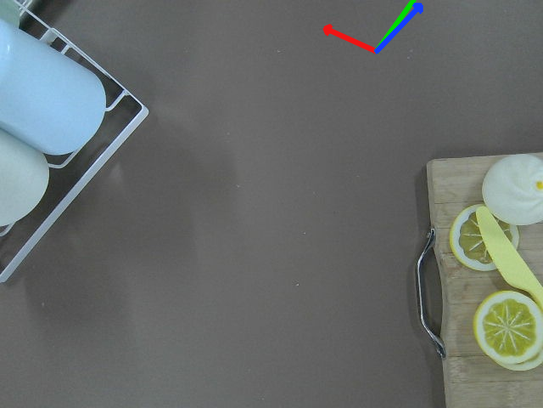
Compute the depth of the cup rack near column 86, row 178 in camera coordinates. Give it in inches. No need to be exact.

around 15 in

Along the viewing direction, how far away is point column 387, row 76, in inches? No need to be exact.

around 15 in

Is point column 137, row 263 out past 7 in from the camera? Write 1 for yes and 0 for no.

1

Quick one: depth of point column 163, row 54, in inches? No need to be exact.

around 16 in

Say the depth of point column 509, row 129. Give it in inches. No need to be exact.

around 14 in

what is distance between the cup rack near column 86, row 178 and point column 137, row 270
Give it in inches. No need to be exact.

around 4 in

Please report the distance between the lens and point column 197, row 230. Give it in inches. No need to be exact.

around 15 in

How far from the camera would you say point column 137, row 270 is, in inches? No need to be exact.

around 15 in

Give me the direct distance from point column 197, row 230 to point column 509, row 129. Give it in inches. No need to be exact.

around 12 in

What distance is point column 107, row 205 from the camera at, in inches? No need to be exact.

around 15 in

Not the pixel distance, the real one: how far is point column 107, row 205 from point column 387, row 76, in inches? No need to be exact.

around 12 in

